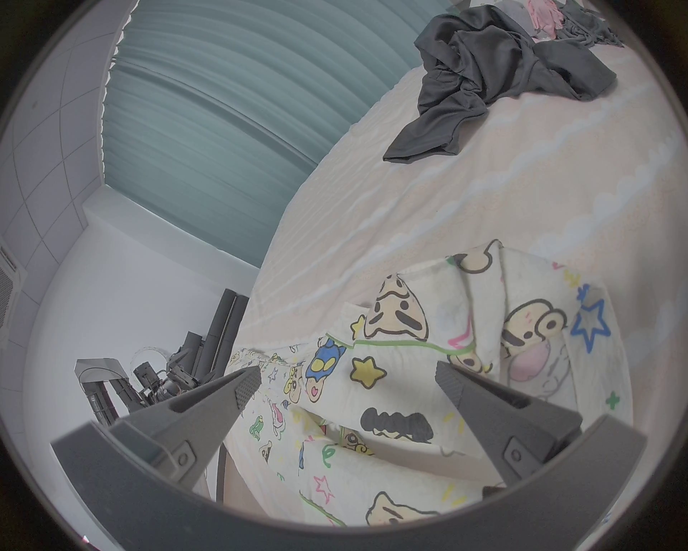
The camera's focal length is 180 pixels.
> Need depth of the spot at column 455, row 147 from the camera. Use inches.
The spot at column 455, row 147 appears at a camera distance of 6.5 in.
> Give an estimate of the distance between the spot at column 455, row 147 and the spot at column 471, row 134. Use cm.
The real-world distance between the spot at column 455, row 147 and the spot at column 471, row 134 is approximately 3.0 cm.
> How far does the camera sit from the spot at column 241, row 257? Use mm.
The range from the camera to the spot at column 241, row 257 is 2249 mm.
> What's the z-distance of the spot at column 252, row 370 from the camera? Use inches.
From the viewpoint of this photo, the spot at column 252, row 370 is 3.3 in away.
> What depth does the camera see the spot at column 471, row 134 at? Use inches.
The distance between the lens and the spot at column 471, row 134 is 6.1 in.
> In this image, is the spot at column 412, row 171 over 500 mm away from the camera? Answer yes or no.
no
